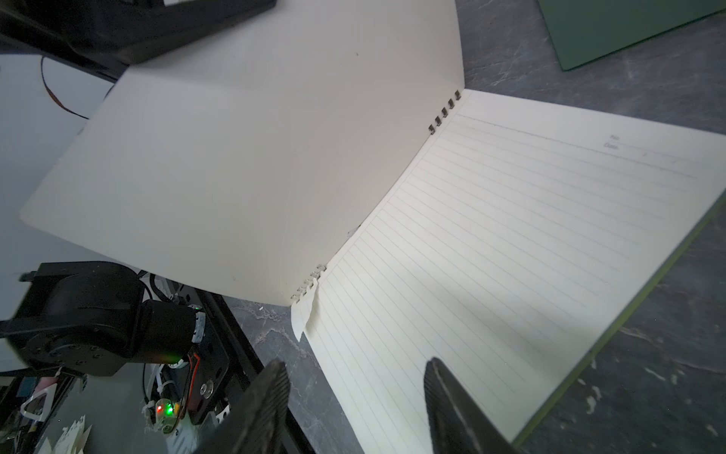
Poking the dark green notebook @ 593,27 so it moves toward the image's vertical centre line: left or right side? Right.
In a NumPy image array indexed as img[row, col] with row 0 at the top, is the row index of the dark green notebook @ 593,27 smaller than that of the top lined page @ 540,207? Yes.
If a robot asked for the rightmost of the cream notebook @ 248,145 and the top lined page picked the cream notebook @ 248,145, did it make a mistake? Yes.
To have a horizontal scan of the image reach the cream notebook @ 248,145 before the dark green notebook @ 593,27, should it begin at the left or right edge? Left.
Would the cream notebook @ 248,145 have a bigger row number than the dark green notebook @ 593,27 in an image array where row 0 is the top? Yes.
From the middle of the image, which direction, right or left, should a sideways sweep go so that it meets the top lined page on its way to the border? Right.
